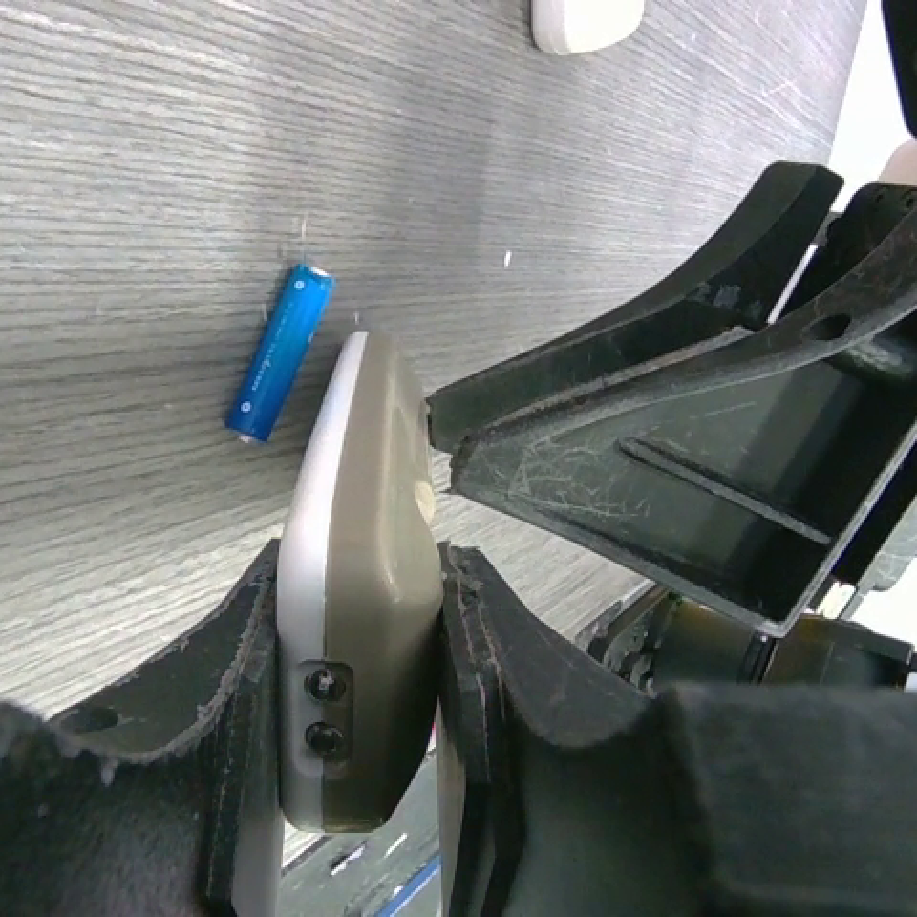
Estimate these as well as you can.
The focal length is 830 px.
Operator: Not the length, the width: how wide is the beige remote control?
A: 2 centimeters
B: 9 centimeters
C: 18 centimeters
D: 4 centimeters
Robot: A
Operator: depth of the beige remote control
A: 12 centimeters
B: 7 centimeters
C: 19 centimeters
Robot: A
